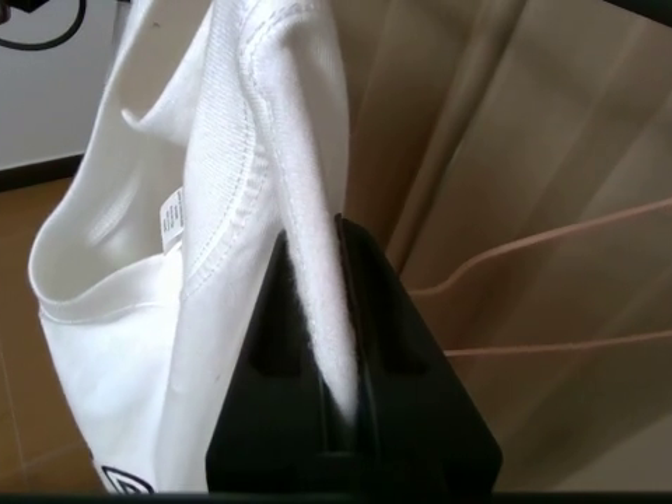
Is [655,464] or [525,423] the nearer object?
[655,464]

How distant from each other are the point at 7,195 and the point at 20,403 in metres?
0.860

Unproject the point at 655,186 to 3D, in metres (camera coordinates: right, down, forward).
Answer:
(0.341, -0.070, 0.513)

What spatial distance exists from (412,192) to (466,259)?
14.2 cm

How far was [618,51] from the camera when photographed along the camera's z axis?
0.501 m

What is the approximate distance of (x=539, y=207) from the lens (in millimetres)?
632

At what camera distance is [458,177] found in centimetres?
68.3

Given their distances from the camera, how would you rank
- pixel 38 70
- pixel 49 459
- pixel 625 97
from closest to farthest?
pixel 625 97, pixel 49 459, pixel 38 70

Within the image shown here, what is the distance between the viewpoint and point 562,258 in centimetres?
61.7

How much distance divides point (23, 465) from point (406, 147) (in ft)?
3.677

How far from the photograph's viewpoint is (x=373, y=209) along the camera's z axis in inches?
37.46

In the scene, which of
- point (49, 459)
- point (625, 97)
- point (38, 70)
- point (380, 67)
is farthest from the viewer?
point (38, 70)

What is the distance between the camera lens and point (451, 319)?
852 mm

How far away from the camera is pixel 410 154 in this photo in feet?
2.767

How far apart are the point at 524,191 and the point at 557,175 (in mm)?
57

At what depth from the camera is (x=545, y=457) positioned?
787mm

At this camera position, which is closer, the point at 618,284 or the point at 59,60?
the point at 618,284

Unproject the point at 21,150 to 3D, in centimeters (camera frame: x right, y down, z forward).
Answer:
(-111.9, -36.3, 149.2)

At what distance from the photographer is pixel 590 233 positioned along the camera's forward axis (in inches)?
22.80

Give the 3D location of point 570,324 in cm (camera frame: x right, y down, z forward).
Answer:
(33.0, 10.2, 66.9)

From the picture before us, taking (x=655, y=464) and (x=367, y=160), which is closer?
(x=655, y=464)

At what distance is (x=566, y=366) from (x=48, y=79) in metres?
1.640

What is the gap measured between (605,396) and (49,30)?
5.482ft
